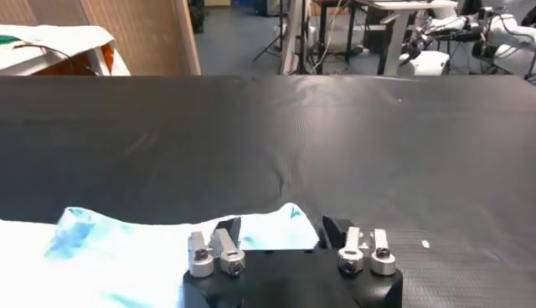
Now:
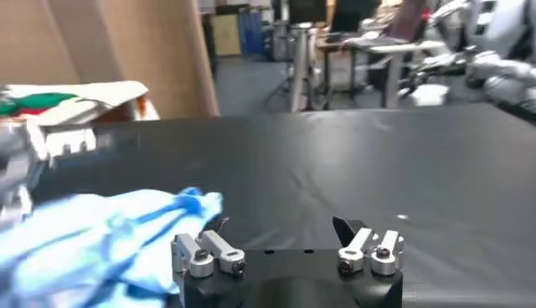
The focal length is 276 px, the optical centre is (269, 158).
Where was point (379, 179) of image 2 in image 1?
[392, 177]
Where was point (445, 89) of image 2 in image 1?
[447, 56]
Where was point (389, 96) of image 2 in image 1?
[388, 61]
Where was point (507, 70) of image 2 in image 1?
[528, 38]
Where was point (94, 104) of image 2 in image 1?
[42, 51]
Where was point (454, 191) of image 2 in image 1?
[496, 201]
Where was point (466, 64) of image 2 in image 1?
[482, 29]
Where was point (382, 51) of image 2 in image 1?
[388, 7]
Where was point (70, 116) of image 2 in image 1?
[9, 65]
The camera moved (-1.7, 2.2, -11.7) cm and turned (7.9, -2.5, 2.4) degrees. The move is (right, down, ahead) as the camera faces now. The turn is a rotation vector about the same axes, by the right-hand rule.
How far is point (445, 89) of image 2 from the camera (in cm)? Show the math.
Same point in image 1: (447, 56)
Lens distortion: small
With the camera's turn undone = (447, 56) rotated by (-7.9, 2.5, -2.4) degrees = (453, 88)
Parallax in x = 453 - 445 = 8 px, too small to triangulate
Estimated depth ~ 255.3 cm
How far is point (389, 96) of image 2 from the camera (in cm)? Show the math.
Same point in image 1: (388, 61)
Lens distortion: small
With the camera's turn undone = (388, 61) rotated by (-7.9, 2.5, -2.4) degrees = (394, 96)
Parallax in x = 394 - 389 = 5 px, too small to triangulate
Estimated depth ~ 170.4 cm
